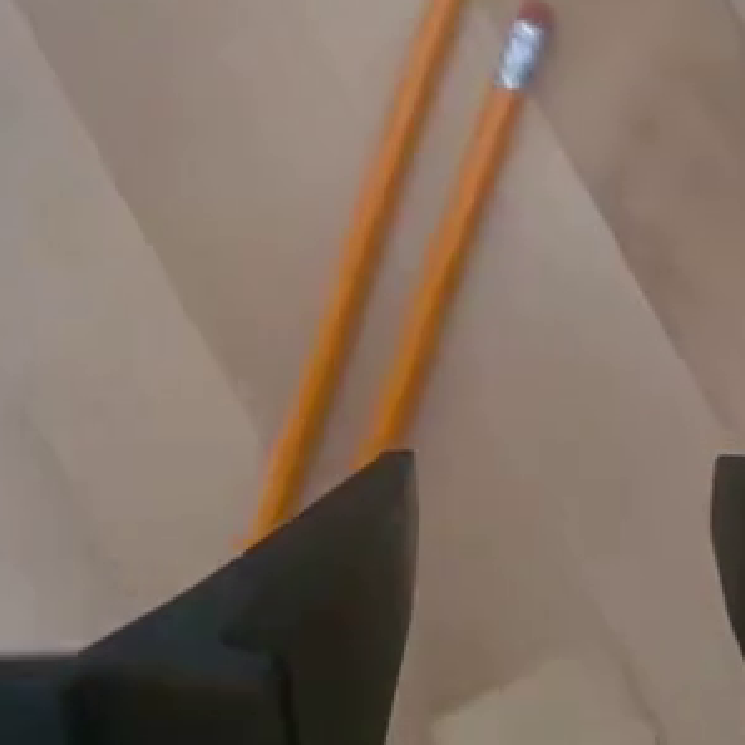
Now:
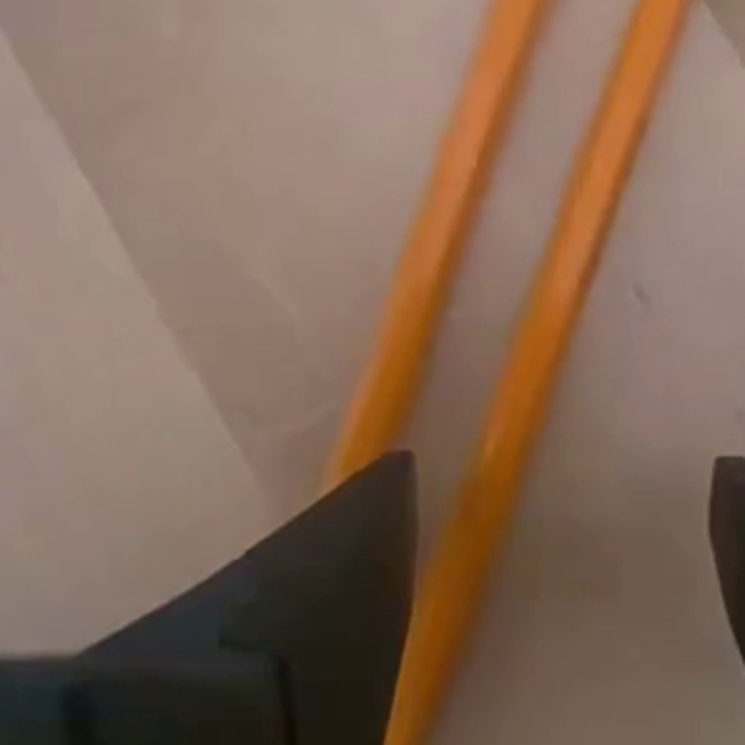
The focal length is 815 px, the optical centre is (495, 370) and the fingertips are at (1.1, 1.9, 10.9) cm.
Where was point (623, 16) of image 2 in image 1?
[472, 121]
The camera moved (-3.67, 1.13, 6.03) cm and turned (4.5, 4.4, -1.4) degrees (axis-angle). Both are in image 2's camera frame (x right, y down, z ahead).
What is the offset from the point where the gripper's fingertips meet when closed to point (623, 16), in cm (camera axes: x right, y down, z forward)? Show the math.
In image 1: (472, 121)
Lens distortion: small
Without the rotation = (472, 121) rotated by (-4.5, -4.4, 1.4) degrees = (415, 187)
Parallax in x = 415 - 623 = -208 px
Pixels from centre = 415 - 495 = -80 px
Depth = (focal length * move right - pixels from centre * move ahead) / parallax = (815 * (-3.67) - (-80) * 6.03) / (-208) = (-2991.05 - (-482.4)) / (-208) = -2508.65 / (-208) = 12.1 cm
Right of the camera = (x - centre x) * depth / focal length = (623 - 495) * 12.1 / 815 = 1.9 cm
Down from the camera = (y - centre y) * depth / focal length = (16 - 370) * 12.1 / 815 = -5.3 cm
Offset = (right, down, depth) - fingertips = (1.9, -5.3, 12.1) - (1.1, 1.9, 10.9) = (0.8, -7.2, 1.2) cm
Would the fingertips close on that exact spot? no
